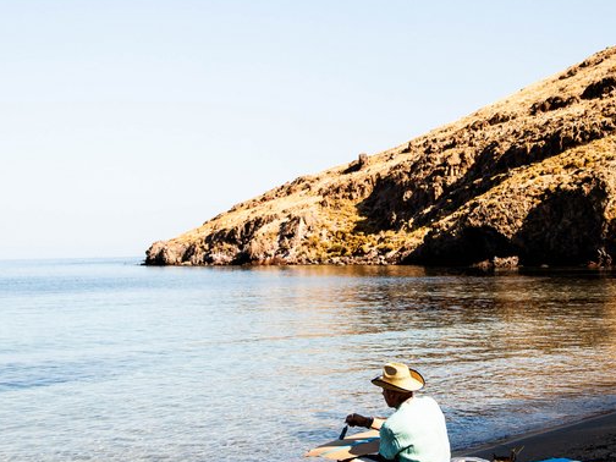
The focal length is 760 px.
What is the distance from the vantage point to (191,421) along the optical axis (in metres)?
17.1

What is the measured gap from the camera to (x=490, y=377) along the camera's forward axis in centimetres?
2121

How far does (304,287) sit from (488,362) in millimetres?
44535

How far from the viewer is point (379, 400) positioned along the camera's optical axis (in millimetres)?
18544

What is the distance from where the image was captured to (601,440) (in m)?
12.3

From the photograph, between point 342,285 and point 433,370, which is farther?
point 342,285

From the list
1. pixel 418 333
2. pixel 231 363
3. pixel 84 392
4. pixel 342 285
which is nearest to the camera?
pixel 84 392

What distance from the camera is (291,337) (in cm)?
3322

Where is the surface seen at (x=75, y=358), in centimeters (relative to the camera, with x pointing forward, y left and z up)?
(2924, 888, -486)

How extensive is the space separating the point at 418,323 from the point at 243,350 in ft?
32.8

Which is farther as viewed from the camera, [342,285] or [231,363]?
[342,285]

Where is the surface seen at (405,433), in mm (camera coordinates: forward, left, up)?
(9312, -1176, -2445)

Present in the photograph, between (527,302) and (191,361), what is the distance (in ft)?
79.5

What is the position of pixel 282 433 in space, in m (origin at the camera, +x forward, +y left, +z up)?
(15.61, 0.51, -4.10)

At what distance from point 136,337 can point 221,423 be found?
2042 centimetres

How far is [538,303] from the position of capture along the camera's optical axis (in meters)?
43.5

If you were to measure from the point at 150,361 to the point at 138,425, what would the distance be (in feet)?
36.4

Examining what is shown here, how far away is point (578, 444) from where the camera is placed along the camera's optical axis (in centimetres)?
1229

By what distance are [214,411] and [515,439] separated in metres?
7.28

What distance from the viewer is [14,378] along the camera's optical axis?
2485 cm

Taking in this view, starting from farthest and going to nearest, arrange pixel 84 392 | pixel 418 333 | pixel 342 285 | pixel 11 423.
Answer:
pixel 342 285
pixel 418 333
pixel 84 392
pixel 11 423

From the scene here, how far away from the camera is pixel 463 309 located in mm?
41796

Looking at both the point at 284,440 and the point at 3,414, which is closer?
the point at 284,440
